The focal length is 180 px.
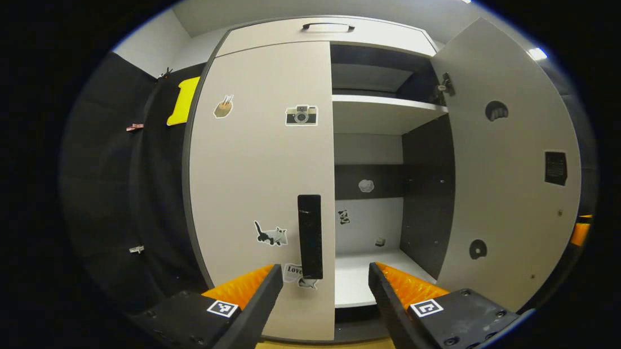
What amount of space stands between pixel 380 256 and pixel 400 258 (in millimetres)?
69

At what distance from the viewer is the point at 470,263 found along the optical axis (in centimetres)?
18.2

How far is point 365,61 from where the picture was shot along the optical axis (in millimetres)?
351

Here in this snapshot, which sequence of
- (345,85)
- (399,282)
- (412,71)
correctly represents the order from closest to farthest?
(399,282)
(412,71)
(345,85)

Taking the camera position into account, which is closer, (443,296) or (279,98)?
(443,296)

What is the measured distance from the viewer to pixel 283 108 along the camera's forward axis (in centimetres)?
27.5

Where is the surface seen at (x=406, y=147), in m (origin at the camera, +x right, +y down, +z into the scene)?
(0.309, -0.106, 0.533)

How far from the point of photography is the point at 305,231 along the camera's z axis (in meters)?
0.236

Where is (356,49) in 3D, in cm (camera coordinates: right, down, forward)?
(9.1, -31.8, 30.1)

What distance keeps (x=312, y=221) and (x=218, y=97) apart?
11.67 inches

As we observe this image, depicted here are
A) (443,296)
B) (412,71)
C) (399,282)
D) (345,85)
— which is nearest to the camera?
(443,296)

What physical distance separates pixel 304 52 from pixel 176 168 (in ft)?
2.443

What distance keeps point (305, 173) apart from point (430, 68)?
1.338 ft

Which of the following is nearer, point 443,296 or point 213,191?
point 443,296

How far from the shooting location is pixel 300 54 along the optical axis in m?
0.276

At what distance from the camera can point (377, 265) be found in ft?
0.424

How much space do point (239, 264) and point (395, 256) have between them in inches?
19.25

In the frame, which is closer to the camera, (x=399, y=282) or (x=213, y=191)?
(x=399, y=282)

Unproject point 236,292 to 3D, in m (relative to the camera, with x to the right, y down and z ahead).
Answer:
(-0.052, 0.087, 0.089)

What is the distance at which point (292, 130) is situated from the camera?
0.899 ft

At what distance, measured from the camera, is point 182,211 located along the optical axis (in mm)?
672

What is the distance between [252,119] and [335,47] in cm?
25.5

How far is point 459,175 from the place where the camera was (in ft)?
0.834
